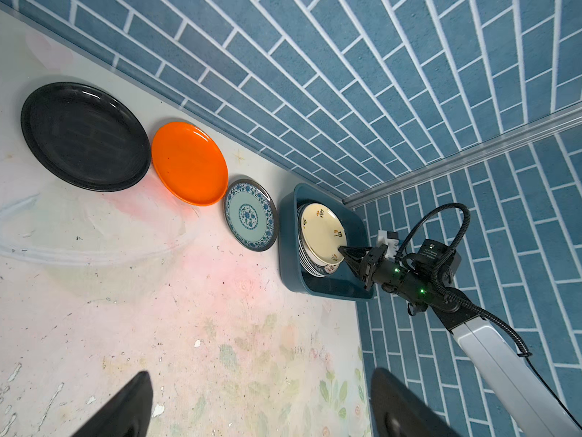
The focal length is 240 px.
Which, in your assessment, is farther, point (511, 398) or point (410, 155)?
point (410, 155)

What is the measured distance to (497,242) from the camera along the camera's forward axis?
661mm

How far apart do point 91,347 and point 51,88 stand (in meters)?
0.318

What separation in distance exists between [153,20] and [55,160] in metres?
0.235

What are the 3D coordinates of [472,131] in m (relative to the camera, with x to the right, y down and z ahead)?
(0.430, -0.191, 0.671)

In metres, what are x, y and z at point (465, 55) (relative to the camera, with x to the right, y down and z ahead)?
(0.291, -0.256, 0.483)

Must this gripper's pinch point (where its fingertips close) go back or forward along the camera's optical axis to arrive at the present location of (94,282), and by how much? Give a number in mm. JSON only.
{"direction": "forward", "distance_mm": 196}

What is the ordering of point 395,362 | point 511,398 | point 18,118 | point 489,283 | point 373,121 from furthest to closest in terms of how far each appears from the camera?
point 395,362
point 489,283
point 373,121
point 511,398
point 18,118

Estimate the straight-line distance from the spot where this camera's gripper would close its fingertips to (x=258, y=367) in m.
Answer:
0.413

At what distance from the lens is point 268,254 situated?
0.544 meters

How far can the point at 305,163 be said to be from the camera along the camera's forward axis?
2.357ft

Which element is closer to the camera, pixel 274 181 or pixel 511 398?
pixel 511 398

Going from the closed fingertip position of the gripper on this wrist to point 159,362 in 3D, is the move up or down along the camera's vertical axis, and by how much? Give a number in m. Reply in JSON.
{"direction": "down", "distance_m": 0.135}

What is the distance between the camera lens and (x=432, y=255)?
509mm

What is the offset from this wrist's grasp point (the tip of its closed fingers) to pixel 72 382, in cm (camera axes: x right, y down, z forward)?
(-24.2, 11.9, 15.2)

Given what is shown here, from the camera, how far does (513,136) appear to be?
26.81 inches

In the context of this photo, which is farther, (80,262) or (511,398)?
(511,398)

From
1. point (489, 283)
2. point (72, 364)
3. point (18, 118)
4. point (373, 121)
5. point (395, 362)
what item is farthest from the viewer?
point (395, 362)

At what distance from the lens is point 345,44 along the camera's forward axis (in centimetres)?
43.4

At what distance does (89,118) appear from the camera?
0.328m

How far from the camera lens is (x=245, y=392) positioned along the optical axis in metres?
0.406

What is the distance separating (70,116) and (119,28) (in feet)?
0.496

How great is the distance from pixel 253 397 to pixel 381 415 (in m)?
0.422

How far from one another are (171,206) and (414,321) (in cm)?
70.5

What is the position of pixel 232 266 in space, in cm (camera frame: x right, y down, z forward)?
(-11.7, 8.8, 46.0)

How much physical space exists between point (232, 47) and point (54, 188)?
32.7 cm

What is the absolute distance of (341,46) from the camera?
0.434 m
